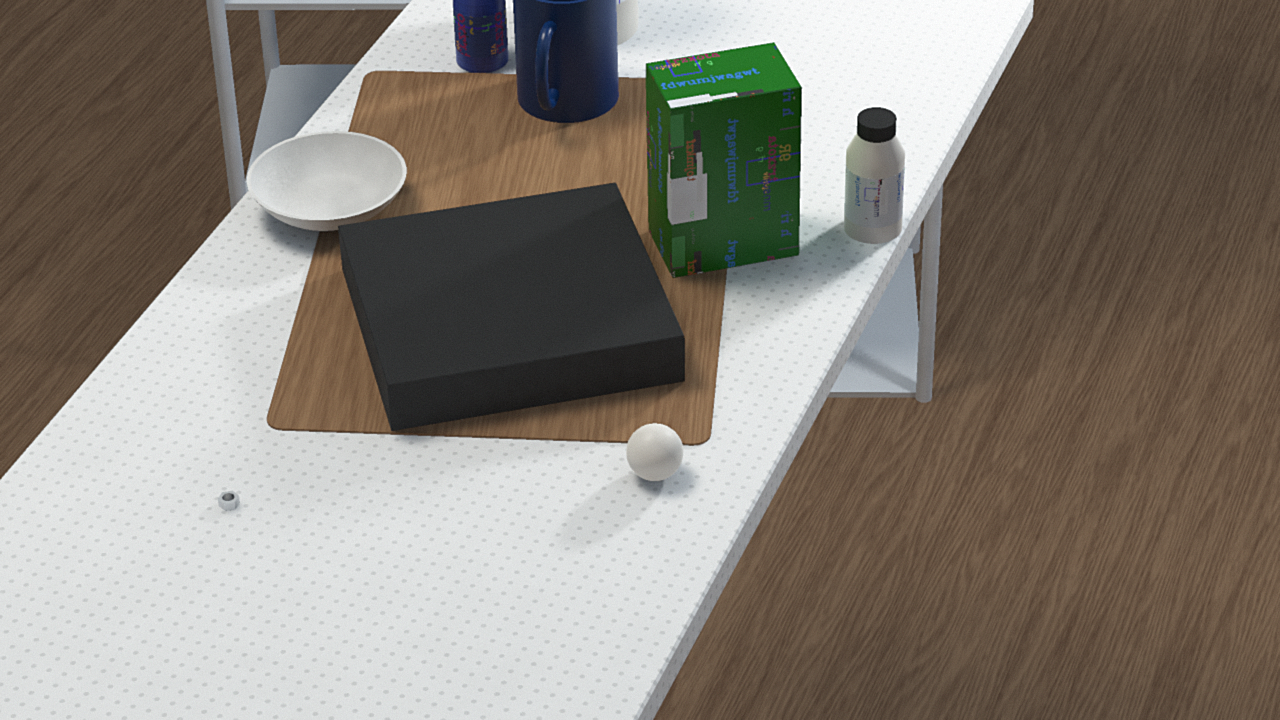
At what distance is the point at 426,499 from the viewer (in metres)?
2.10

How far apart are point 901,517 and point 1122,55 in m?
1.08

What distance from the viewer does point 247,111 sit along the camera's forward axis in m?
4.23

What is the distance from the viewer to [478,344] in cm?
216.3

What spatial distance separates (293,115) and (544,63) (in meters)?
1.34

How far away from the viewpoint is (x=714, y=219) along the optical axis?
2.27m

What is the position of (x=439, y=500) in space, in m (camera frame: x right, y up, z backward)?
(-0.139, -0.097, -2.094)

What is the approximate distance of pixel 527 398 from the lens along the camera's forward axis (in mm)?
2165

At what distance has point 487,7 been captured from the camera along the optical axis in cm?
249.5

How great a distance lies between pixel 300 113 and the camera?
369.8 centimetres

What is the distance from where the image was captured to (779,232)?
2296 mm

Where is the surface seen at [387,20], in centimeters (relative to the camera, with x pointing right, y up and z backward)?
(-36.8, 49.5, -441.6)

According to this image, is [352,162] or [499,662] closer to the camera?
[499,662]

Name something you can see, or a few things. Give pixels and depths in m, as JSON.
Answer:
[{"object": "nut", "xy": [228, 500], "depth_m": 2.098}, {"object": "bottle", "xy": [874, 178], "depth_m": 2.293}]

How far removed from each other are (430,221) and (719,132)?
0.23m

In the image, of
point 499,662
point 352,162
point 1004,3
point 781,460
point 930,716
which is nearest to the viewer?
point 499,662

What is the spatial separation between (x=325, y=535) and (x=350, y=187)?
415 millimetres

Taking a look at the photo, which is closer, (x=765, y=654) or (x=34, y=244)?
(x=765, y=654)
